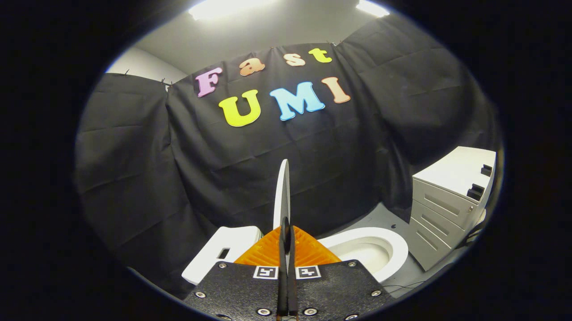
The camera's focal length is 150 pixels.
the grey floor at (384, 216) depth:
0.960 metres
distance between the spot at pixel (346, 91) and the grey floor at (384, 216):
1.236 metres
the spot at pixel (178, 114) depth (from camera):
0.875 metres
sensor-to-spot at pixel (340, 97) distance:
1.006 metres
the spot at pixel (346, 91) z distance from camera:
1.010 metres
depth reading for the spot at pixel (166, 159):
0.781 metres
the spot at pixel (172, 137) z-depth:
0.885 metres
